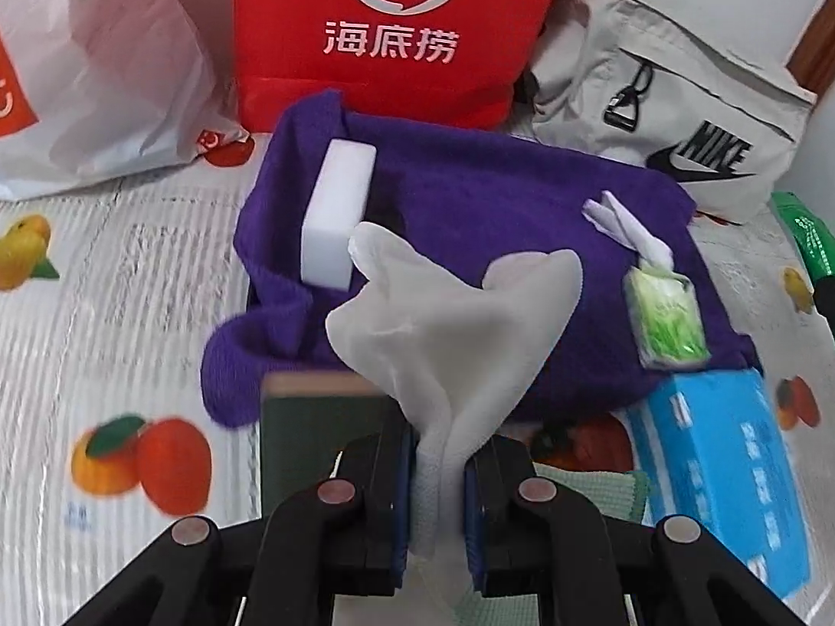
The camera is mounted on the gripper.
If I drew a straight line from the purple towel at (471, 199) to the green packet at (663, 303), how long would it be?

roughly 16.3 cm

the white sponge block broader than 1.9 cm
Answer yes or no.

yes

